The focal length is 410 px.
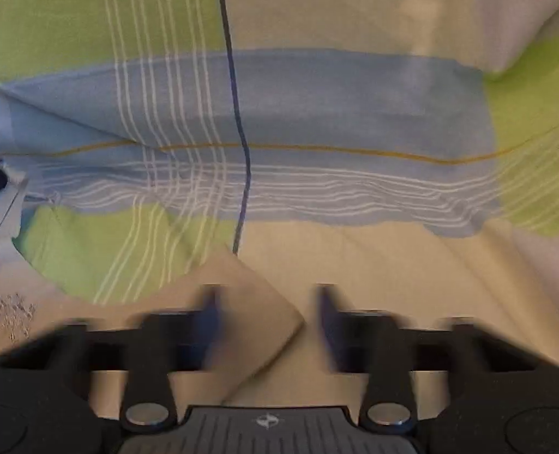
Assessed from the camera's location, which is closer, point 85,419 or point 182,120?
point 85,419

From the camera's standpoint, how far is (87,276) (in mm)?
207

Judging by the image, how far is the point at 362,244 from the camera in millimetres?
208

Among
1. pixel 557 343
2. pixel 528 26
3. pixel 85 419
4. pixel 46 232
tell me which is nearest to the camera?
pixel 85 419

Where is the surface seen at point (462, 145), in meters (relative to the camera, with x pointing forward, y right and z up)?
(0.242, 0.119, 0.052)

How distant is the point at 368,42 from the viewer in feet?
0.730

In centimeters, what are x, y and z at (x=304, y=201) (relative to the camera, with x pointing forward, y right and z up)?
(24.2, 1.5, 1.5)

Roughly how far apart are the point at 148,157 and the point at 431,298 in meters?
0.203

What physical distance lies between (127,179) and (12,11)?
0.496ft

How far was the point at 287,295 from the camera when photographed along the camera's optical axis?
186 millimetres

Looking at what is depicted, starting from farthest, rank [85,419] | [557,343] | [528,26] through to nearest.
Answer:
[528,26], [557,343], [85,419]

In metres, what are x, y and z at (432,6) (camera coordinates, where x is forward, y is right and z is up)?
(0.205, 0.092, 0.130)

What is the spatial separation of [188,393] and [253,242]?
9.3cm

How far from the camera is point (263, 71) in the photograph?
23.7 centimetres

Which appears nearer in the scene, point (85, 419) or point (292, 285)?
point (85, 419)

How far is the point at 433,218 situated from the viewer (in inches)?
8.54

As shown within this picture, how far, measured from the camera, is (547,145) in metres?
0.184

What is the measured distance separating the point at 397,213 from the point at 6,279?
237mm

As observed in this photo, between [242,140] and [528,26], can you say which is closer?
[528,26]

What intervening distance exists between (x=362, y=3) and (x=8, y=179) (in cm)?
28.3

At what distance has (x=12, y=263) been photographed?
0.714 feet

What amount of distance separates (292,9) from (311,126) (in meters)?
0.076

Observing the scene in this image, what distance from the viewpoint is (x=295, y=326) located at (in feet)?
0.557
